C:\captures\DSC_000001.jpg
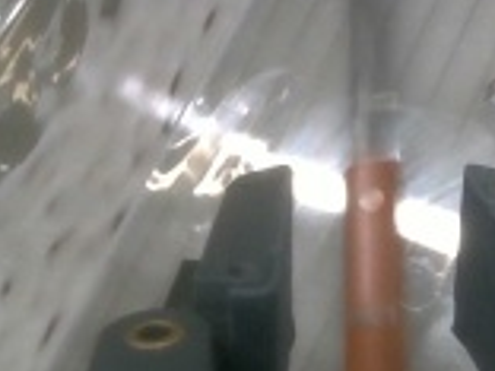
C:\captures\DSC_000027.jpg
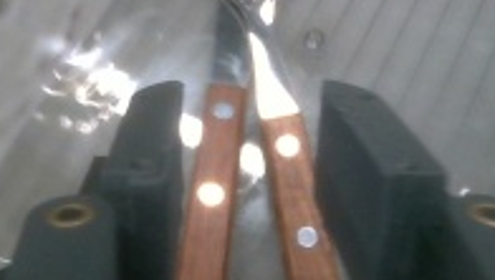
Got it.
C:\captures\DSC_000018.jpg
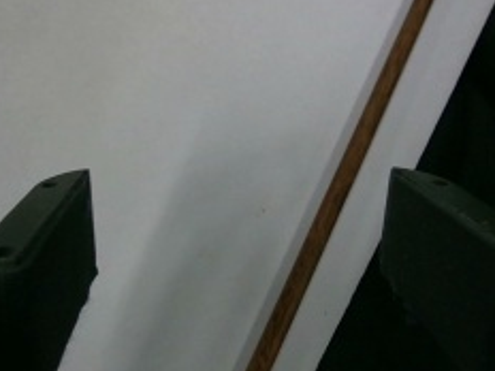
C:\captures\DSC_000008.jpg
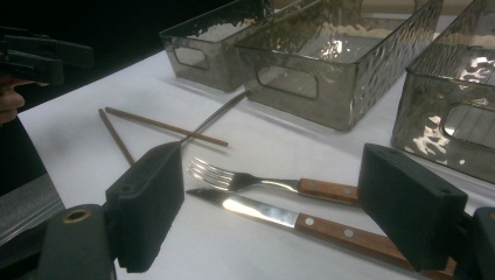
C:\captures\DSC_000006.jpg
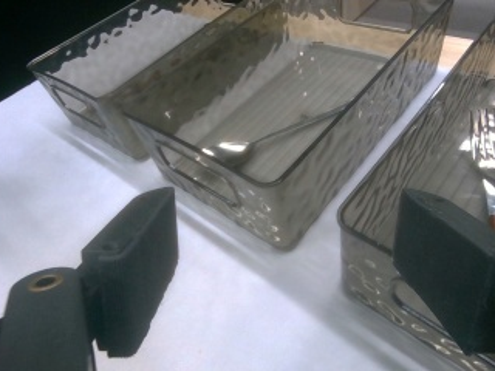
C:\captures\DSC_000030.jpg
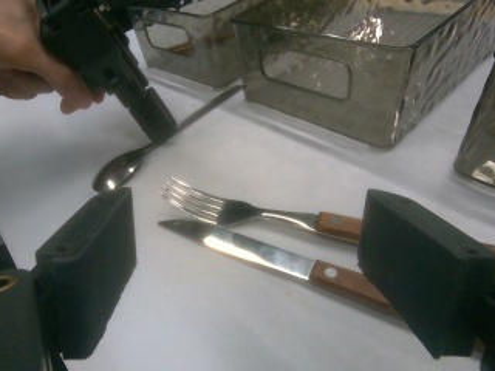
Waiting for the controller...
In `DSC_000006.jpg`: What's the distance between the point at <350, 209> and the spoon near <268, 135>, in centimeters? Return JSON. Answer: {"value_cm": 16.5}
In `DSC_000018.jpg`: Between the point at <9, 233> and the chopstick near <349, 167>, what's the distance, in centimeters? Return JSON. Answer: {"value_cm": 9.9}
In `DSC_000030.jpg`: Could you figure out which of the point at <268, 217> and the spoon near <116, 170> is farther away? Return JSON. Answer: {"value": "spoon near <116, 170>"}
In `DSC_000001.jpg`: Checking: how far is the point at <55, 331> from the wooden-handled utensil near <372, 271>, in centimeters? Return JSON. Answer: {"value_cm": 8.0}
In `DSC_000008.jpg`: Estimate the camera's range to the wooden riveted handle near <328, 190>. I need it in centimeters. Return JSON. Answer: {"value_cm": 20.1}
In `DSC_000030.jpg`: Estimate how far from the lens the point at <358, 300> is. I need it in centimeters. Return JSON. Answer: {"value_cm": 17.1}
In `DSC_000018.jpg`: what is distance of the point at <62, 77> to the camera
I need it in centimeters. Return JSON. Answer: {"value_cm": 13.7}
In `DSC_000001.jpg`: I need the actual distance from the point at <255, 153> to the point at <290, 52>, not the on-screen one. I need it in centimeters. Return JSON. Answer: {"value_cm": 3.1}
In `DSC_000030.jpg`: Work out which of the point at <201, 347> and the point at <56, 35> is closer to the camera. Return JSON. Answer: {"value": "point at <201, 347>"}
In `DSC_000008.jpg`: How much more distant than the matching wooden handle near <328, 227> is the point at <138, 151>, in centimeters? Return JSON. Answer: {"value_cm": 12.6}
